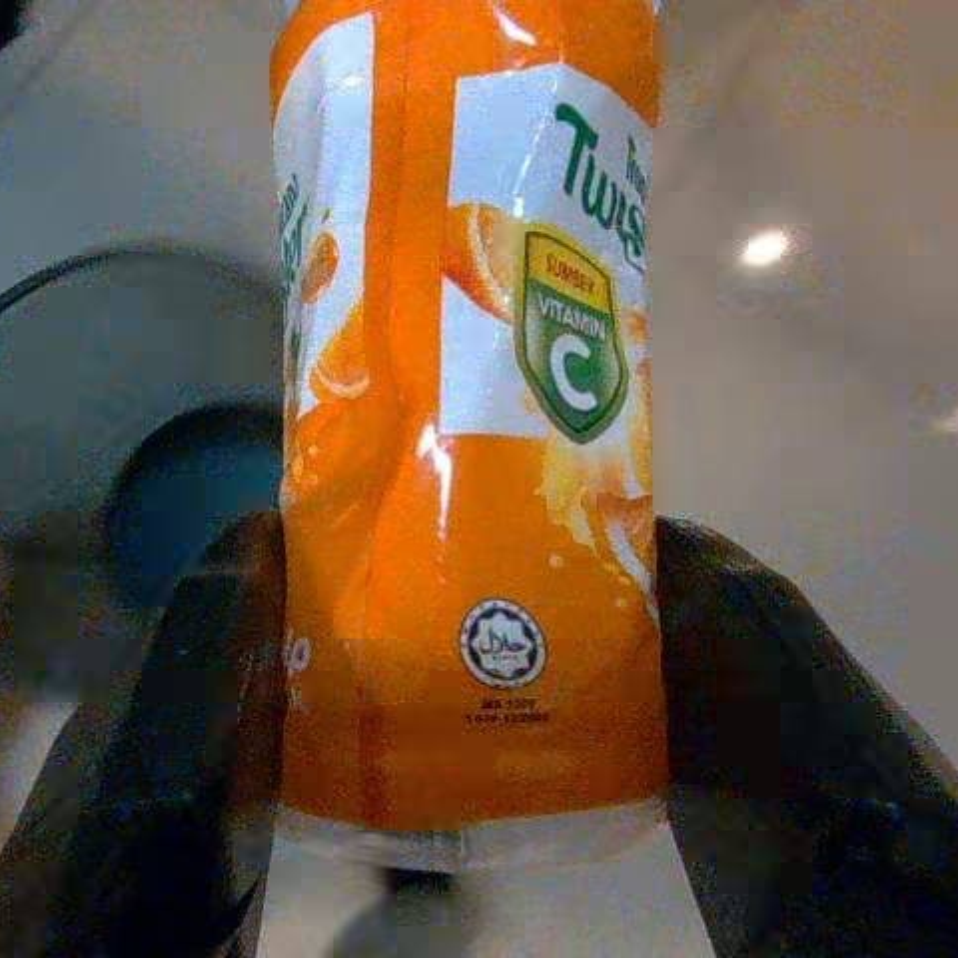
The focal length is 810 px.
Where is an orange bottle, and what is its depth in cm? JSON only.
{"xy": [474, 723], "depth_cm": 7.8}
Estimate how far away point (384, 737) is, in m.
0.08
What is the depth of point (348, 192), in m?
0.09
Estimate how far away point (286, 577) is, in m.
0.09
